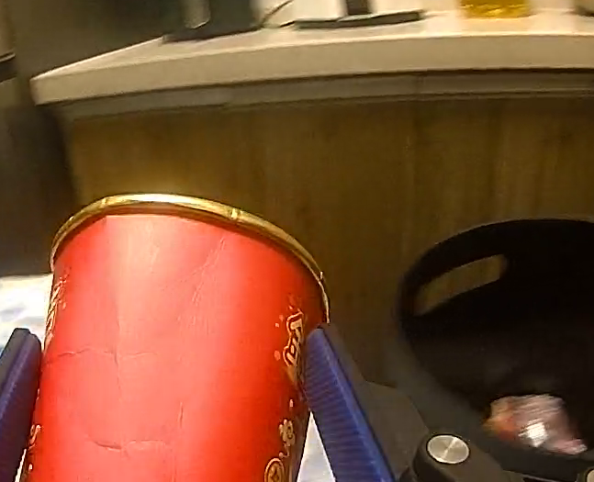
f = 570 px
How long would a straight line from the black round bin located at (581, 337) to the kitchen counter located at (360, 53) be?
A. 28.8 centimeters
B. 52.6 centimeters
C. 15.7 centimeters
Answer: B
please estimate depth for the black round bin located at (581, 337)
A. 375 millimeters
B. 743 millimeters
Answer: A
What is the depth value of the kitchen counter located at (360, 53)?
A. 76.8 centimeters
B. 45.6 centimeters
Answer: A
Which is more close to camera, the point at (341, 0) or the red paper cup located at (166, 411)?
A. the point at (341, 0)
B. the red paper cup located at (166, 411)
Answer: B
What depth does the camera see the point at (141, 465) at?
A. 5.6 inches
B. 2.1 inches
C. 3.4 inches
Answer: C
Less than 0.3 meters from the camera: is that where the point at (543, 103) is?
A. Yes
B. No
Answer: B
